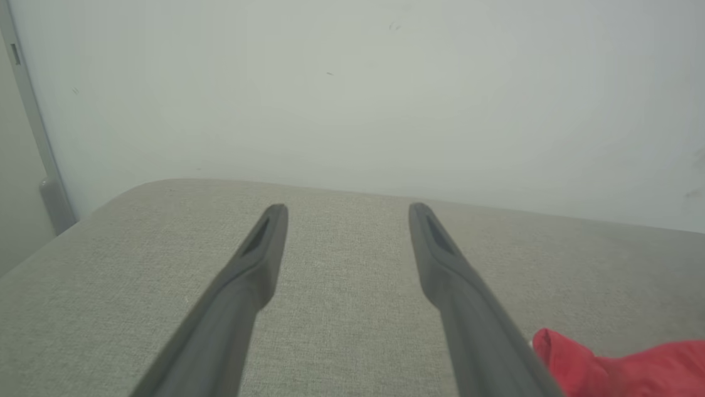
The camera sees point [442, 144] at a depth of 62.5 cm.
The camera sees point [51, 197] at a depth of 71.5 cm.
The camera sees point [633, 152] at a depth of 61.3 cm.
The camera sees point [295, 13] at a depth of 53.1 cm.
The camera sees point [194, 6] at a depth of 53.7 cm.
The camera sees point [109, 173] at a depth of 71.5 cm.
